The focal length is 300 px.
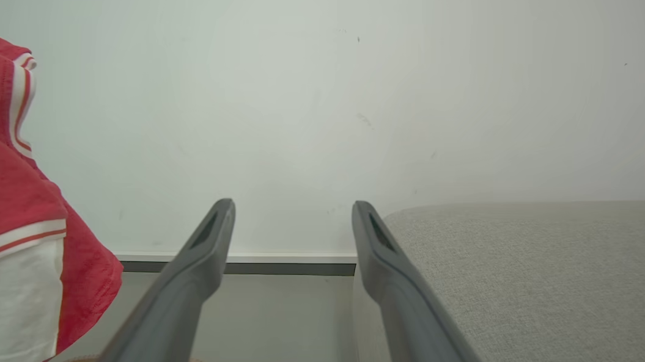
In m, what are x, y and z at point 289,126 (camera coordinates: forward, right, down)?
(0.672, -0.078, -0.123)

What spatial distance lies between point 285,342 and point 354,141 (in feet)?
1.56

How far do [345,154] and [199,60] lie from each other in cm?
37.7

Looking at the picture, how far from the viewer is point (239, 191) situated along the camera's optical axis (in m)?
0.73

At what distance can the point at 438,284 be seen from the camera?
336mm

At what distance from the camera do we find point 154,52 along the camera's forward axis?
604 mm

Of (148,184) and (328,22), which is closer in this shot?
(328,22)

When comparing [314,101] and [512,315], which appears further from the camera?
[314,101]

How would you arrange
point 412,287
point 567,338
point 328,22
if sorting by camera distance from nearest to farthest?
point 412,287
point 567,338
point 328,22

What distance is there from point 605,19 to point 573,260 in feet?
1.83

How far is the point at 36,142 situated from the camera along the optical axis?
2.176 ft

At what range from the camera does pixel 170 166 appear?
2.300ft

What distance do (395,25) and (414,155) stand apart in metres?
0.28

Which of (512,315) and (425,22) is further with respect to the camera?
(425,22)

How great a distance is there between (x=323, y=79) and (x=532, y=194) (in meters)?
0.57

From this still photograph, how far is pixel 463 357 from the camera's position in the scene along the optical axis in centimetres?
5.7

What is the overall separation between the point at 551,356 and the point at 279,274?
0.68 m

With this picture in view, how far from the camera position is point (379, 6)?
58.8 centimetres

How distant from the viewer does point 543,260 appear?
33.7 centimetres

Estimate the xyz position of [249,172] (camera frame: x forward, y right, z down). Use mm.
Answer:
(713, -182, -21)

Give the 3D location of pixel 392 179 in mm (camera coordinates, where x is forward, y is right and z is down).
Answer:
(729, 162, -3)

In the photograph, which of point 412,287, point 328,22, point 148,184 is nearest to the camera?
point 412,287

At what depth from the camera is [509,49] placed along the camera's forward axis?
2.040 feet
